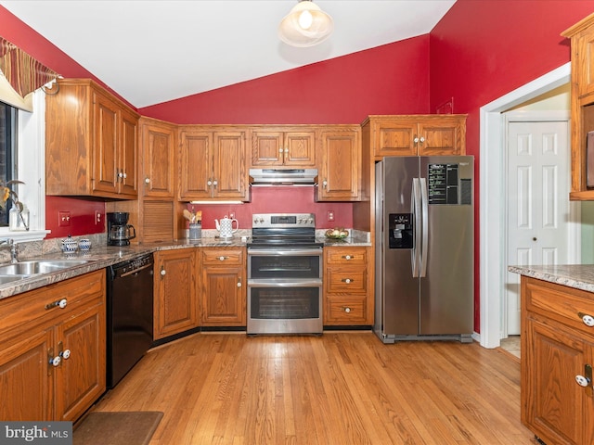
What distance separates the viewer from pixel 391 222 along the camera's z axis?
10.1ft

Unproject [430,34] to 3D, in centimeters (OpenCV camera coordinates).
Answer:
(160, -226, 397)

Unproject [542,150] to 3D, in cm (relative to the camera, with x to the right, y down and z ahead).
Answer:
(239, -70, 322)

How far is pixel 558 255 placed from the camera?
3.23 meters

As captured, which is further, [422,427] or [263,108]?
[263,108]

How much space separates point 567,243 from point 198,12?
3.94 meters

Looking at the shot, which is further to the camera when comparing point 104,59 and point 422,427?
point 104,59

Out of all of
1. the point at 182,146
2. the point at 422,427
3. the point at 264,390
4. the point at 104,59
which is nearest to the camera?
the point at 422,427

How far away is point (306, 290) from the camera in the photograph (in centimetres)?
331

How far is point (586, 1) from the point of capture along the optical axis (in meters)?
1.92

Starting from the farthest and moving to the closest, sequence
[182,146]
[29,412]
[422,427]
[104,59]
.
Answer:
[182,146] → [104,59] → [422,427] → [29,412]

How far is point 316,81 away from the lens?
3961 mm

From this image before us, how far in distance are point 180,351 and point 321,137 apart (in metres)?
2.55

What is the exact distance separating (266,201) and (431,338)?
7.52ft

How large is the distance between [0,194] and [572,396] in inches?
128

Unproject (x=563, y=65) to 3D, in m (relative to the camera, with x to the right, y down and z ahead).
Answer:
(1.67, -0.98, 2.07)

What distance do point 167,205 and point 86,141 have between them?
1218 millimetres

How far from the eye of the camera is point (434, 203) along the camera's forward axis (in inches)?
120

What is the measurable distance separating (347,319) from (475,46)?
2.87 metres

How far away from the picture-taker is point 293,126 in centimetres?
362

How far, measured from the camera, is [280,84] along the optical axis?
155 inches

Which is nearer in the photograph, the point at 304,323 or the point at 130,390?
the point at 130,390

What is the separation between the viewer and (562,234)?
3230 mm
